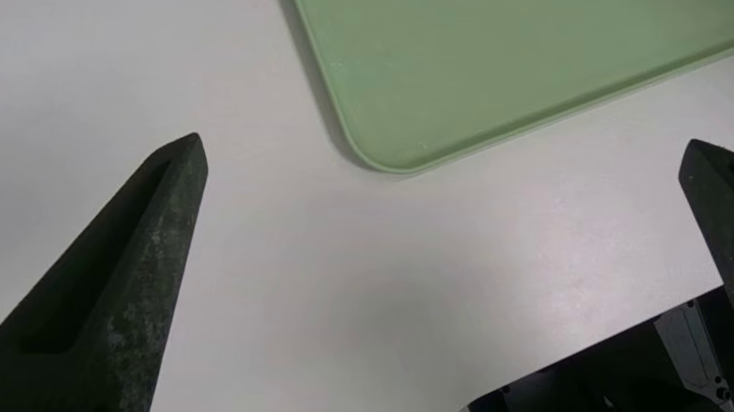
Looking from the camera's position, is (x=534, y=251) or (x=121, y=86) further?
(x=534, y=251)

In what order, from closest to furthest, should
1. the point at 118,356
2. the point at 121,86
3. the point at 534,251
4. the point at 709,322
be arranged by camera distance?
the point at 118,356
the point at 121,86
the point at 534,251
the point at 709,322

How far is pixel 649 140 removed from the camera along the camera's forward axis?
403mm

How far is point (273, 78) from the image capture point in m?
0.366

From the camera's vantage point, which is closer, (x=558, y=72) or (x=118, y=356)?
(x=118, y=356)

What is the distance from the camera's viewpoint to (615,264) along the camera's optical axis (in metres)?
0.398

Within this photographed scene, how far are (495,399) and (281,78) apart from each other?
0.272m

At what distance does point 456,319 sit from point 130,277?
0.310m

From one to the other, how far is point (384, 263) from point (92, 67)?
0.639 ft

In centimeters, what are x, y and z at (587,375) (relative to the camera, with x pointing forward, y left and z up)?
(49.2, -17.1, -13.1)

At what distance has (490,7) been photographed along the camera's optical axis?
38.6 cm

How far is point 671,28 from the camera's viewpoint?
40.6 centimetres

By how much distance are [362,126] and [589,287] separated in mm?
173

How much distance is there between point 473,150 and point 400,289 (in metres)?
0.094

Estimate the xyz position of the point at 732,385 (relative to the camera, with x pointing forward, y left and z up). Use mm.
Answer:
(541, -315, -155)

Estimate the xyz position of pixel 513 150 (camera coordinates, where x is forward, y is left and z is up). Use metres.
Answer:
(0.388, -0.090, 0.034)

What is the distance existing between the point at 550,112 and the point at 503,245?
88 mm

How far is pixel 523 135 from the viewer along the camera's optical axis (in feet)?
1.278

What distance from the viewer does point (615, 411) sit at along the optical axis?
0.492 metres

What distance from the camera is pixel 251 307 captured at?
0.362 meters

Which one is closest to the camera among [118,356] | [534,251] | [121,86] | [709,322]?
[118,356]

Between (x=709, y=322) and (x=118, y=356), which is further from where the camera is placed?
(x=709, y=322)

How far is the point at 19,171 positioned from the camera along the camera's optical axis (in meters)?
0.344
